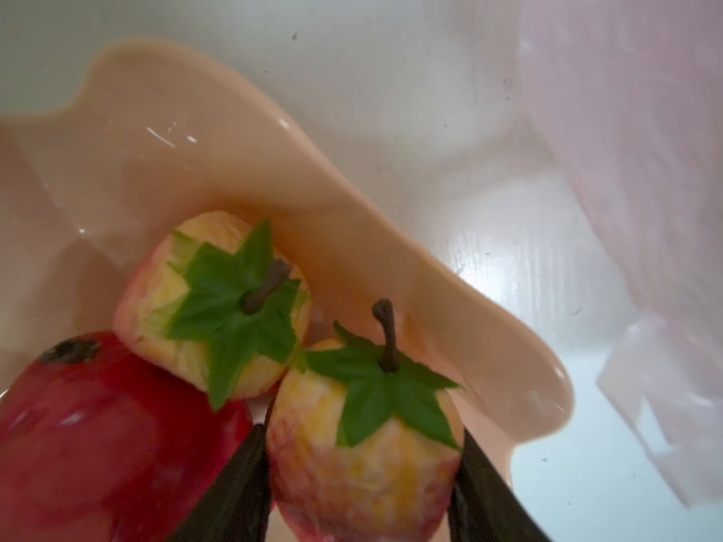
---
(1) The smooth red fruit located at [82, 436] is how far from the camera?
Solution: 8.0 centimeters.
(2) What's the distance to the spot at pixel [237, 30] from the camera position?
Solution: 10.2 centimeters.
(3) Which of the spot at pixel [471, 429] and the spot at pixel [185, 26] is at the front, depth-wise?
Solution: The spot at pixel [185, 26].
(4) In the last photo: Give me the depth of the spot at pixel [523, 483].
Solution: 18.2 centimeters.
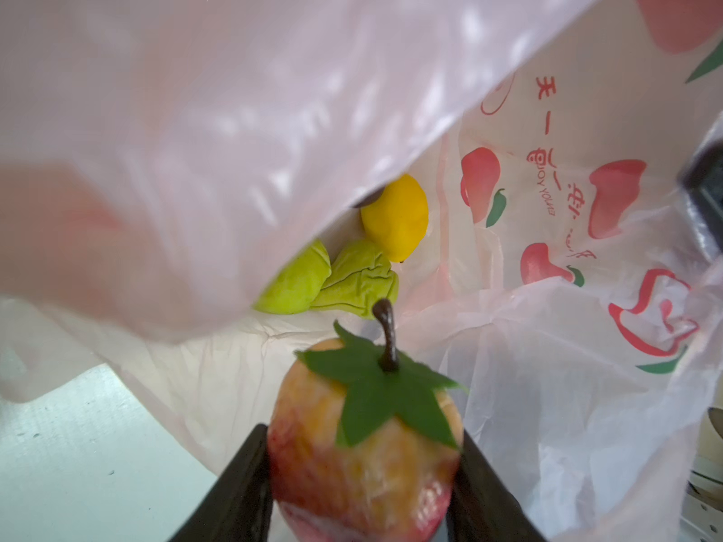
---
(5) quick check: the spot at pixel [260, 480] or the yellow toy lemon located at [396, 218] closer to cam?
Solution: The spot at pixel [260, 480].
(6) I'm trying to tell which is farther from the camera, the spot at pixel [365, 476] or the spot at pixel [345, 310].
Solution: The spot at pixel [345, 310].
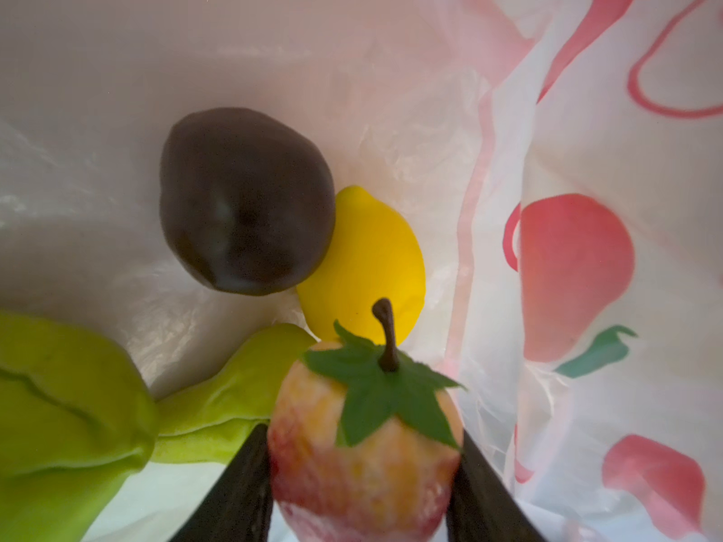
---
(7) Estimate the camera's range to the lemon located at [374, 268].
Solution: 13.0 centimeters.
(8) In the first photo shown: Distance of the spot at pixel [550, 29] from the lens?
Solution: 9.7 centimeters.
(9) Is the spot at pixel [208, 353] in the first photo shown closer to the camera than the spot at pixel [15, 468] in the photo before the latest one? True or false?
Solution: True.
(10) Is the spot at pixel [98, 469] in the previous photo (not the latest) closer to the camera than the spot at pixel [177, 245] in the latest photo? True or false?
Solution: False.
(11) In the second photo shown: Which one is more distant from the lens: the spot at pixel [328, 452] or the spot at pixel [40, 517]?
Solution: The spot at pixel [40, 517].
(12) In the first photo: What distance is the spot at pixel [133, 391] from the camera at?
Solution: 8.8 centimeters.
